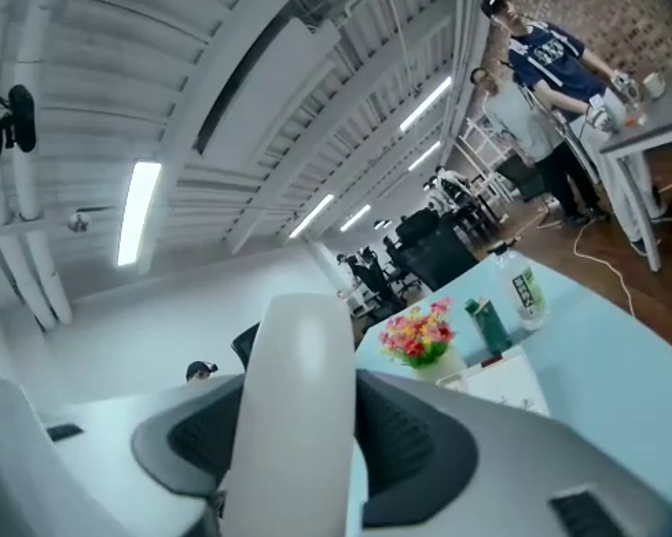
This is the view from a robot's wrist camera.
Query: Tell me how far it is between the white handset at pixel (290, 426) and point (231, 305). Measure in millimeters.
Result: roughly 3387 millimeters
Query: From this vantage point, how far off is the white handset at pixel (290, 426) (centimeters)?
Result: Roughly 7.1 centimeters.
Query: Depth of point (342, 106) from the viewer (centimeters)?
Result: Estimated at 231.0 centimeters.
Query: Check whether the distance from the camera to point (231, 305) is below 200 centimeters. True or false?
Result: False.
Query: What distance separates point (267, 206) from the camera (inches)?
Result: Approximately 123.4 inches.
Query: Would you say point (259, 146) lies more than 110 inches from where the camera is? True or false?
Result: False.
